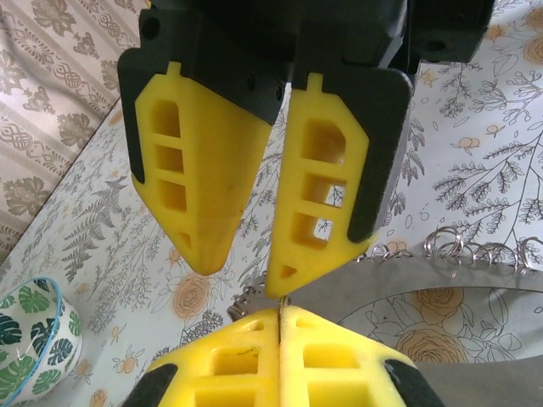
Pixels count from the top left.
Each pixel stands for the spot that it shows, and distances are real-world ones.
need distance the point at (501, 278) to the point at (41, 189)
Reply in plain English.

The real-world distance between the point at (501, 278) and the point at (41, 189) is approximately 63.6 centimeters.

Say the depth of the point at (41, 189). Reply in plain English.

The point at (41, 189) has a depth from the camera of 54.9 centimeters.

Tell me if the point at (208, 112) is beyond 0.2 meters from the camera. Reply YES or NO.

NO

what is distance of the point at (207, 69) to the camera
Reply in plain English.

From the lens, the point at (207, 69) is about 8.8 centimeters away.

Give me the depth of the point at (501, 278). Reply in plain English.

In this image, the depth of the point at (501, 278) is roughly 19.1 centimeters.

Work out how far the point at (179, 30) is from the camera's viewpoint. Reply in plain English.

The depth of the point at (179, 30) is 8.4 centimeters.

